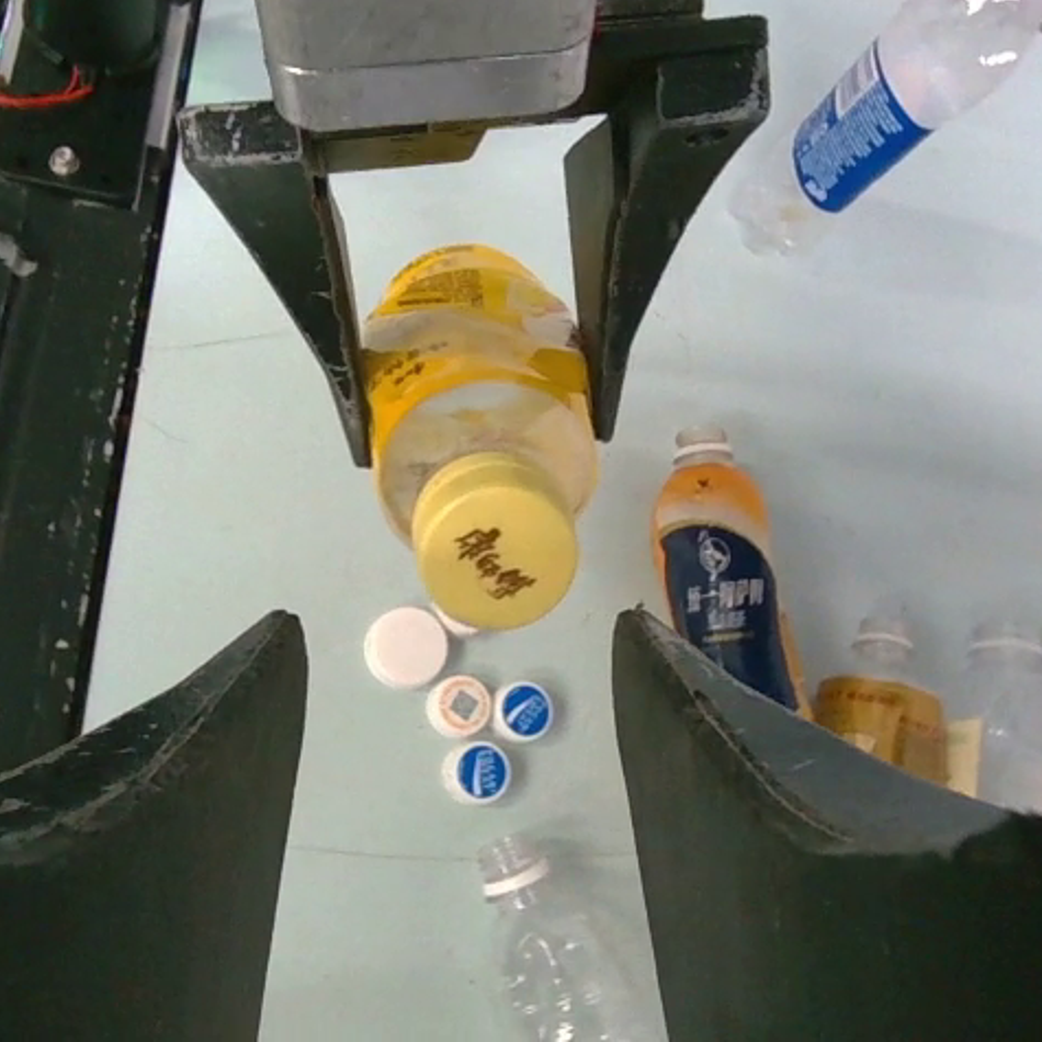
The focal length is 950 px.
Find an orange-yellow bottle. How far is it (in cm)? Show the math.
Location: (714, 560)
Edges: (666, 590), (773, 567)
Size in the image = sqrt((773 - 666)^2 + (590 - 567)^2) = 109 px
Actual size ≈ 5.4 cm
Depth = focal length * actual size / size in the image = 950 * 5.4 / 109 = 47.1 cm
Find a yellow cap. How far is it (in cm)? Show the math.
Location: (494, 525)
Edges: (476, 454), (513, 625)
Size in the image = sqrt((513 - 476)^2 + (625 - 454)^2) = 175 px
Actual size ≈ 3.2 cm
Depth = focal length * actual size / size in the image = 950 * 3.2 / 175 = 17.4 cm
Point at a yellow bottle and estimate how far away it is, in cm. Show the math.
Location: (481, 428)
Edges: (371, 446), (592, 428)
Size in the image = sqrt((592 - 371)^2 + (446 - 428)^2) = 222 px
Actual size ≈ 4.9 cm
Depth = focal length * actual size / size in the image = 950 * 4.9 / 222 = 21.0 cm
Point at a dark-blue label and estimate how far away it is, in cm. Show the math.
Location: (856, 137)
Edges: (797, 179), (893, 95)
Size in the image = sqrt((893 - 797)^2 + (179 - 95)^2) = 128 px
Actual size ≈ 6.8 cm
Depth = focal length * actual size / size in the image = 950 * 6.8 / 128 = 50.5 cm
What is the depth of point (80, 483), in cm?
44.3
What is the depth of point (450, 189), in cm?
55.7
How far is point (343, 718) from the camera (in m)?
0.45
